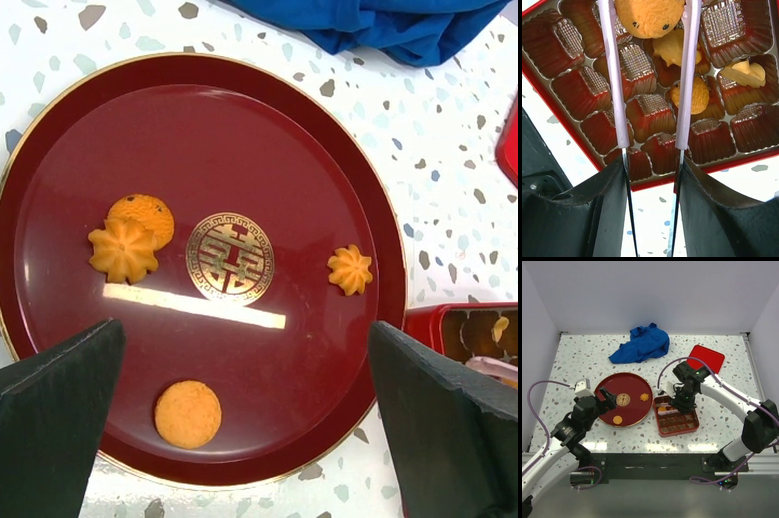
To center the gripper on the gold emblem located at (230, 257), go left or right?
Left.
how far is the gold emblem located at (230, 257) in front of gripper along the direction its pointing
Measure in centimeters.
About 12.9 centimetres.
